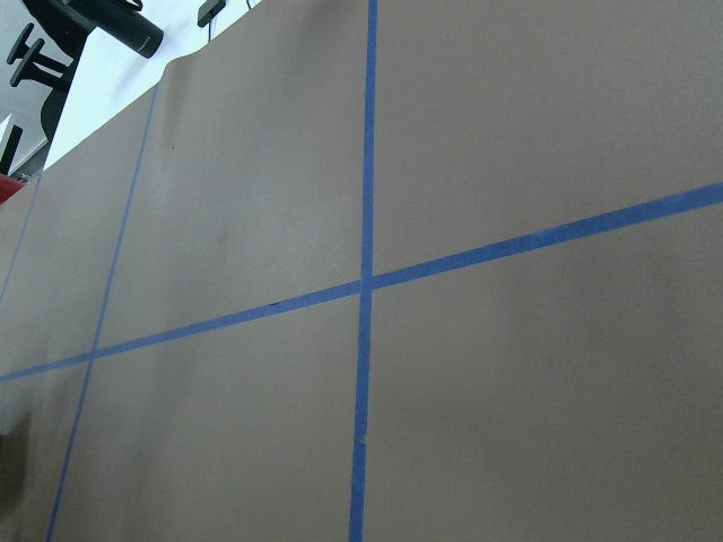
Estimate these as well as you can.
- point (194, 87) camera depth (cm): 66
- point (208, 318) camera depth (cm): 47
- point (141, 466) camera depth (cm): 46
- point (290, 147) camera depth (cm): 48
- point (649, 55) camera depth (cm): 29
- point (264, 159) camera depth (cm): 50
